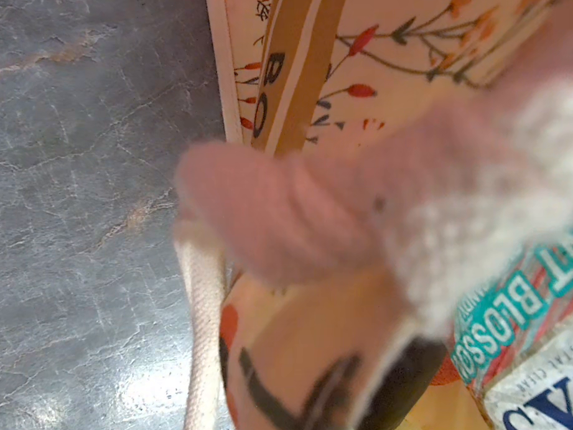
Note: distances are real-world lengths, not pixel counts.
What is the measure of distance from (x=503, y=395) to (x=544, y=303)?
0.109 feet

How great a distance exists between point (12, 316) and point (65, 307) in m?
0.032

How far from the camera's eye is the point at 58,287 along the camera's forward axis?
0.880 ft

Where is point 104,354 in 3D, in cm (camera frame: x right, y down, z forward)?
(-12.8, 9.2, 28.4)

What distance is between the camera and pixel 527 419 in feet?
0.422

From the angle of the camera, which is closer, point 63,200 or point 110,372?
point 63,200

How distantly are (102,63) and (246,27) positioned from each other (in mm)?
94

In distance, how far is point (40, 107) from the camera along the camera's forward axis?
25.1 centimetres

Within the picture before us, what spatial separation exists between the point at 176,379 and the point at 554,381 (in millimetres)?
254

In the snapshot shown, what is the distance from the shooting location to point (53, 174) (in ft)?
0.848

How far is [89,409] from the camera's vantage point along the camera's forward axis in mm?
286

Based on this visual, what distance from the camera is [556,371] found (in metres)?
0.118

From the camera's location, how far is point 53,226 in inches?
10.32

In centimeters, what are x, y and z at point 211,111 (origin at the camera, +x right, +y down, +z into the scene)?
(-5.1, -6.5, 28.5)

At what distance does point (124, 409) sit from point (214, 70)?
233 millimetres

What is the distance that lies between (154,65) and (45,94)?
6.7 centimetres

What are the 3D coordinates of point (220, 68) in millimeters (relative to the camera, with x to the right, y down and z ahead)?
(-44, -89, 282)

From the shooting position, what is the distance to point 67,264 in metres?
0.268

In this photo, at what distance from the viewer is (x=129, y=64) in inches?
10.40

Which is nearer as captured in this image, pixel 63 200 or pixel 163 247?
pixel 63 200
